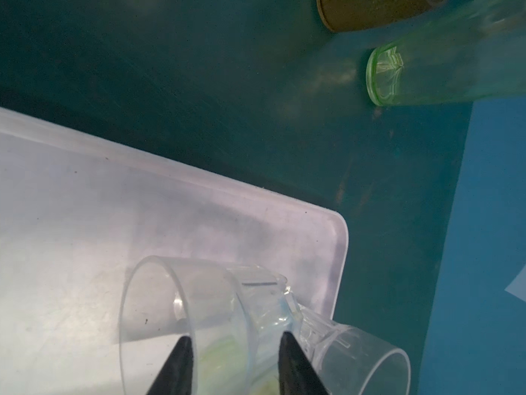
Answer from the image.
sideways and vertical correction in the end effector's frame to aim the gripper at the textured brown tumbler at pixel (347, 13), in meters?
0.100 meters right, 0.125 meters up

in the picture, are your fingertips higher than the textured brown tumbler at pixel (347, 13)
no

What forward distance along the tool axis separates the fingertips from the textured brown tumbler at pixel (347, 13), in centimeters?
19.1 centimeters

